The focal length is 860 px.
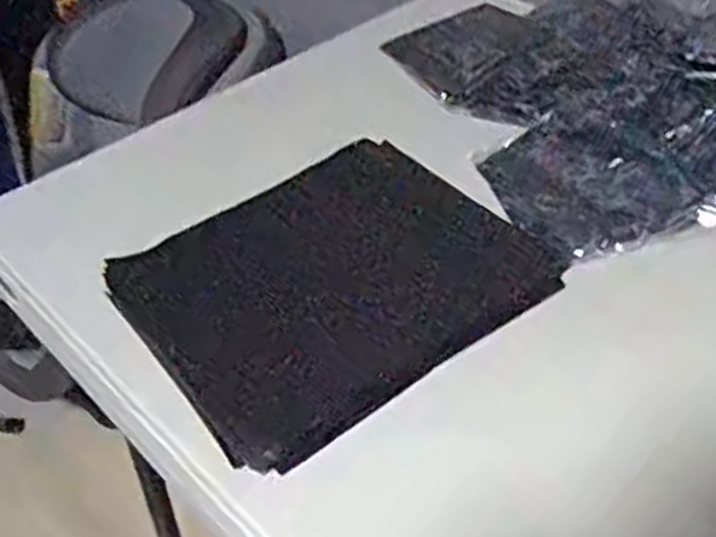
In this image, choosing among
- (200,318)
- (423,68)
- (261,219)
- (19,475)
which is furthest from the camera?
(19,475)

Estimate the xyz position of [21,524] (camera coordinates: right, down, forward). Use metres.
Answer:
(-0.586, 0.445, 1.486)

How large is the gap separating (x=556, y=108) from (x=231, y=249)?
0.965 ft

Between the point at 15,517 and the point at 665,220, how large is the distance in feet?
4.181

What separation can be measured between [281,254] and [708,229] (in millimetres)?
308

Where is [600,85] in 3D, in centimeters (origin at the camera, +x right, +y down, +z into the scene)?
(19.7, -14.9, 70.3)

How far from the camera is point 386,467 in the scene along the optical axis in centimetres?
65.2

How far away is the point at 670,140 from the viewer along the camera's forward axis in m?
0.642

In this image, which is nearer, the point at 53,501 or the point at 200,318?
the point at 200,318

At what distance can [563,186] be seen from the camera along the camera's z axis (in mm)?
664

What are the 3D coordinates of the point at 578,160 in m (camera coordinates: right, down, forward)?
(0.171, -0.084, 0.671)

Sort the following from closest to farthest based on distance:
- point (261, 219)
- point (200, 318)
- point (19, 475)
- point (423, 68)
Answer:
1. point (200, 318)
2. point (261, 219)
3. point (423, 68)
4. point (19, 475)

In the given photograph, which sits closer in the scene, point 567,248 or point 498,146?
point 567,248

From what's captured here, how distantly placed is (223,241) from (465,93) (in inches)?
10.62

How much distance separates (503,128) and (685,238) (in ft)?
0.580

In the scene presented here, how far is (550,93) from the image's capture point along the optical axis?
721 mm

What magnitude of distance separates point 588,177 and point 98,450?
3.659 ft

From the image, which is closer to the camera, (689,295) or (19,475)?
(689,295)

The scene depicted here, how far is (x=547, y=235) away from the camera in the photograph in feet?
2.099

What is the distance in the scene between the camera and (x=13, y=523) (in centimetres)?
148.2

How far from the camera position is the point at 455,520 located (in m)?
0.654

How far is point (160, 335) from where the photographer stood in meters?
0.565

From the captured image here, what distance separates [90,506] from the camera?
151.2cm
